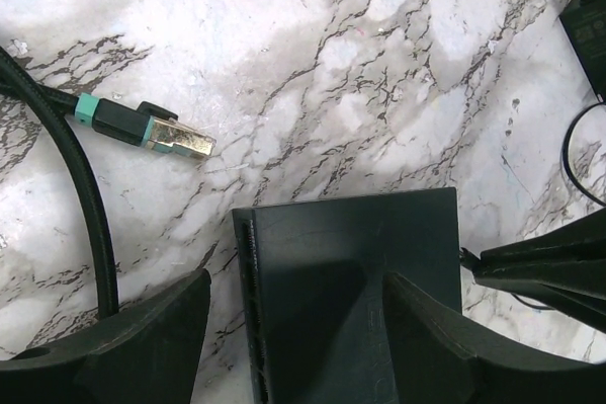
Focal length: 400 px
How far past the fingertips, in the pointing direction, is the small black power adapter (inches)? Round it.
about 7in
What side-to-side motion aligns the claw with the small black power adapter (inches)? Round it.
right by 7in
